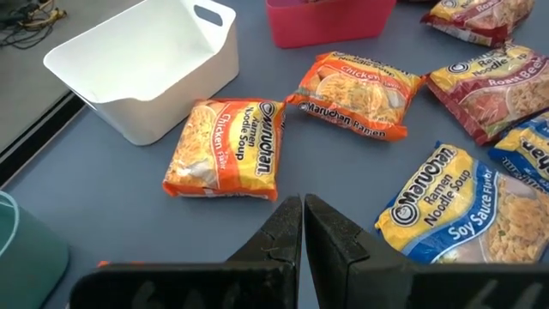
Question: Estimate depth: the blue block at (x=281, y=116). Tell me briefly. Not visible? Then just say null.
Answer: null

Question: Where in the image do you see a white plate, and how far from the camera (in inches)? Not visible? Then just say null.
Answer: null

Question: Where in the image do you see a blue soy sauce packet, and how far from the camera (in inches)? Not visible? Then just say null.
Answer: (x=450, y=202), 9.1 inches

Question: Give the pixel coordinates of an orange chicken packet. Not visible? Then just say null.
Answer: (x=226, y=148)

